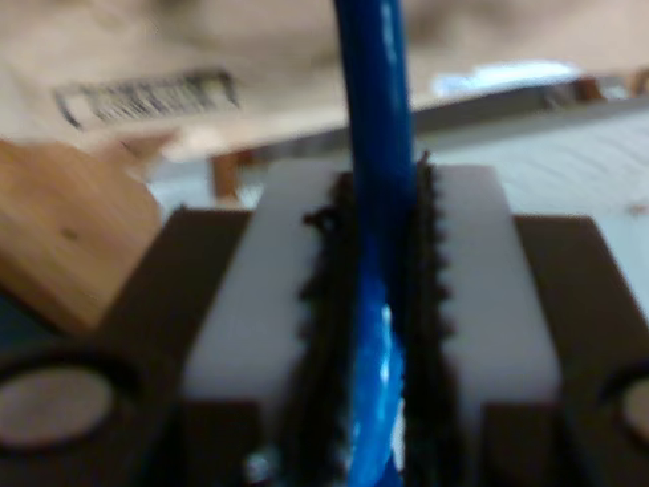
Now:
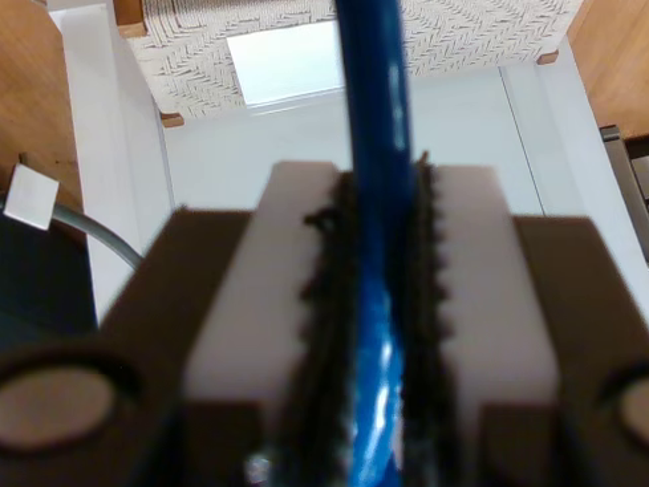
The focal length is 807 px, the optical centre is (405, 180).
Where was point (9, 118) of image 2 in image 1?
[111, 289]
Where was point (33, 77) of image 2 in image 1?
[134, 249]
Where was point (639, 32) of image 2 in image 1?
out of view
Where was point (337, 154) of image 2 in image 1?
hidden
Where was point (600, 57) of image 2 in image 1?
out of view
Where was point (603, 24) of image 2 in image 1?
out of view
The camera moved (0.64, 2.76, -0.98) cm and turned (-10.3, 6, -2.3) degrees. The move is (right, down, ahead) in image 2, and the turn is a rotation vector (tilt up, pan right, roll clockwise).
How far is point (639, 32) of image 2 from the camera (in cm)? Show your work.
Same point in image 1: out of view, so can't triangulate
Depth by eye ~ 262.3 cm
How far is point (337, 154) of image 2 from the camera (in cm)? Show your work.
Same point in image 1: hidden, so can't triangulate
Depth by eye ~ 160.2 cm
